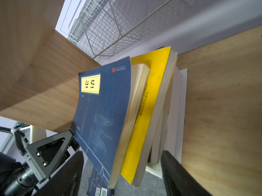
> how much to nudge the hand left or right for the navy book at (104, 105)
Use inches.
Left by 0.9 in
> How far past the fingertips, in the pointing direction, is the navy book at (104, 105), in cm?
7.7 cm
